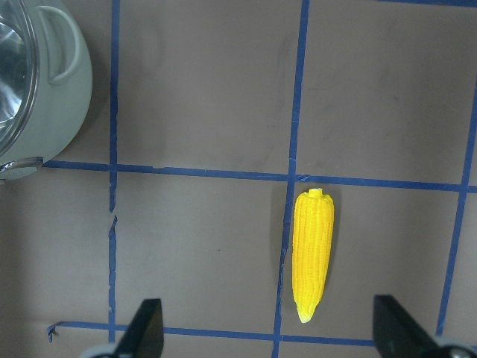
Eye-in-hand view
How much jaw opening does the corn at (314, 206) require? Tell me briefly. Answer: A grasp on the corn at (314, 206) requires a jaw opening of about 1.8 in.
